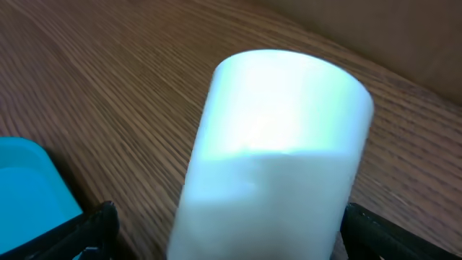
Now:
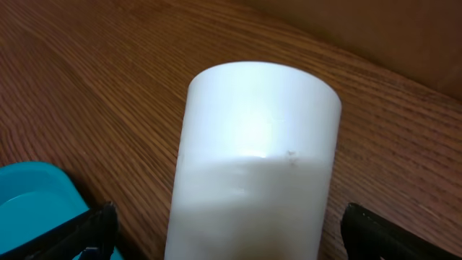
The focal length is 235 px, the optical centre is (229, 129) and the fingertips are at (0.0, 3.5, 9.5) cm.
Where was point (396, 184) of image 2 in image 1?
[371, 173]
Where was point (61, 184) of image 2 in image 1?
[41, 161]
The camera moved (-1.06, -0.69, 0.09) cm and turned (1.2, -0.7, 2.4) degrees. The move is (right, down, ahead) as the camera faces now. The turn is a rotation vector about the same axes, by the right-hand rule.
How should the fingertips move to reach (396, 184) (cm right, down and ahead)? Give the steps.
Same point in image 1: (371, 173)
Lens distortion: small
Corrected for the turn = (371, 173) rotated by (-1.2, 0.7, -2.4) degrees = (377, 172)
Shift in x = 377 − 396 = -19 px
Pixels from centre = 377 − 229 = 148 px
Depth = (focal length × move right − pixels from centre × move ahead) / shift = (235 × (-1.06) − 148 × 0.09) / (-19) = (-249.1 − 13.32) / (-19) = -262.42 / (-19) = 13.8 cm
Right of the camera ≈ 10.0 cm
Down from the camera ≈ 3.3 cm
From the fingertips = (right, down, depth) − fingertips = (10.0, 3.3, 13.8) − (0.0, 3.5, 9.5) = (10.0, -0.2, 4.3) cm
Is that point where the fingertips would close? no
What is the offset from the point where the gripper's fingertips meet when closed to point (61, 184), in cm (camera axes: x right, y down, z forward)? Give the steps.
Same point in image 1: (41, 161)
Lens distortion: small, but the parallax is too slight for a reliable depth
Depth by eye ≈ 14.2 cm
Right of the camera = (x − centre x) × depth / focal length = (61 − 229) × 14.2 / 235 = -10.2 cm
Down from the camera = (y − centre y) × depth / focal length = (184 − 129) × 14.2 / 235 = 3.3 cm
From the fingertips = (right, down, depth) − fingertips = (-10.2, 3.3, 14.2) − (0.0, 3.5, 9.5) = (-10.2, -0.2, 4.7) cm
Is that point where the fingertips would close? no
